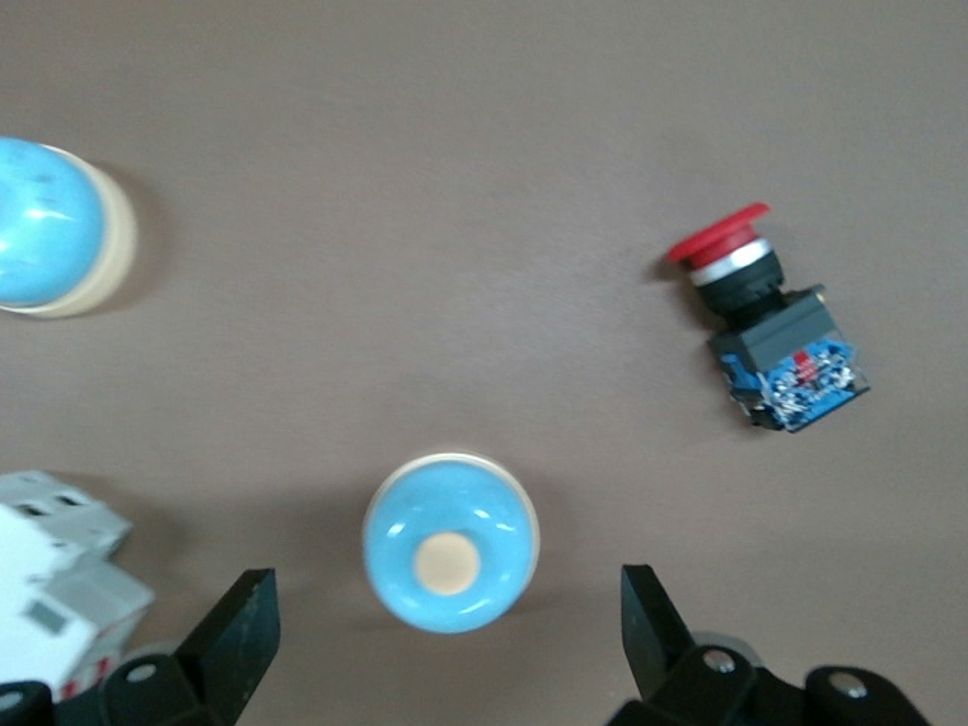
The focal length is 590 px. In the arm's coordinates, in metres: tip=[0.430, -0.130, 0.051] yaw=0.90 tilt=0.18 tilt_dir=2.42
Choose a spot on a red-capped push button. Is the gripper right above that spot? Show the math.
Red-capped push button: at (731, 233)
Going straight down, the gripper lands at: (453, 549)
Gap right in the picture: about 0.096 m
Gap up in the picture: about 0.106 m
Picture right, in the arm's axes = (cos(yaw), sin(yaw)) = (cos(0.90), sin(0.90)) = (0.622, 0.783)
Picture up, in the arm's axes = (-sin(yaw), cos(yaw)) = (-0.783, 0.622)
Move = gap right * picture right + gap up * picture up = 0.096 * (0.622, 0.783) + 0.106 * (-0.783, 0.622) = (-0.023, 0.141) m
Target = tip + move = (0.430, -0.130) + (-0.023, 0.141) = (0.407, 0.011) m
Length of the move = sqrt((-0.023)^2 + 0.141^2) = 0.143 m
Lined up (within 0.02 m)? 0.143 >= 0.02, so no
